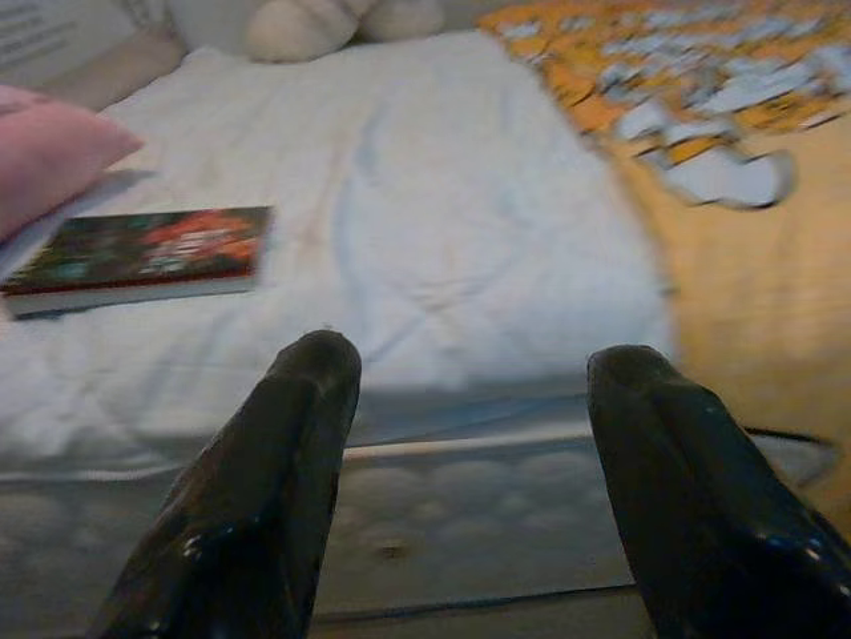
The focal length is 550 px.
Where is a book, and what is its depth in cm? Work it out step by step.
Pixel: (140, 253)
Edge pixels: (12, 273), (262, 242)
Size in the image = √((262 − 12)² + (273 − 242)²) = 252 px
Actual size ≈ 20.0 cm
Distance from the camera = focal length × actual size / size in the image = 550 × 20.0 / 252 = 43.7 cm
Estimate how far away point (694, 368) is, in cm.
40.6
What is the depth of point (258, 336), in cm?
41.6
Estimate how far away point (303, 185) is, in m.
0.605
